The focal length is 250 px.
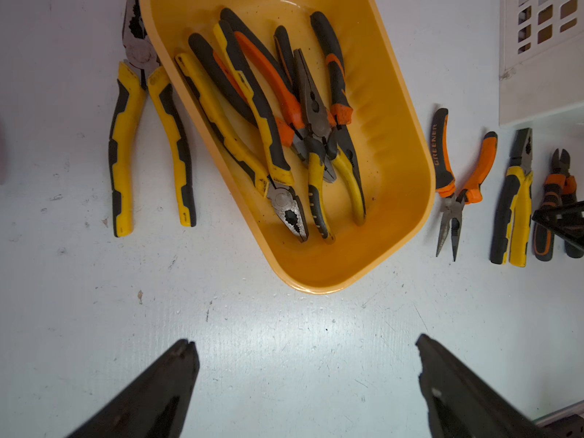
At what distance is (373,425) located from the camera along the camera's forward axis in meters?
0.284

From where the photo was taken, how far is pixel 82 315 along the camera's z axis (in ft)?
0.666

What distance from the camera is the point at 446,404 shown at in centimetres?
7.5

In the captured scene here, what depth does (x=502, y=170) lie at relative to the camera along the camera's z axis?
32.1 centimetres

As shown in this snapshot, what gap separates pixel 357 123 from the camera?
25.2 cm

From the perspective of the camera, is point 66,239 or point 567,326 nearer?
point 66,239

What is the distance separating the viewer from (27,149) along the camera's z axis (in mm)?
189

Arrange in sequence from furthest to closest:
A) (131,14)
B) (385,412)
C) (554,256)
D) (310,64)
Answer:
(554,256), (385,412), (310,64), (131,14)

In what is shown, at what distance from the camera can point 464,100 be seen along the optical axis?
0.975 feet

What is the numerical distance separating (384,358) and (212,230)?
237 mm

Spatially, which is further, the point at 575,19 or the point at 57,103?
the point at 575,19

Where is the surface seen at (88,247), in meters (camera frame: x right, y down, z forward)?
(-0.159, 0.021, 0.202)

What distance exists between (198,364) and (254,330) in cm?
14.0

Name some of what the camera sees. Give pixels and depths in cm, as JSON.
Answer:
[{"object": "storage box", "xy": [400, 212], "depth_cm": 23.7}]

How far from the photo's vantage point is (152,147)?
0.210 meters

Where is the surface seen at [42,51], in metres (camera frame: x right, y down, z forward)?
(-0.183, -0.115, 0.188)

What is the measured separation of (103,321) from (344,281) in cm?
19.6

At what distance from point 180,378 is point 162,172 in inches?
6.65
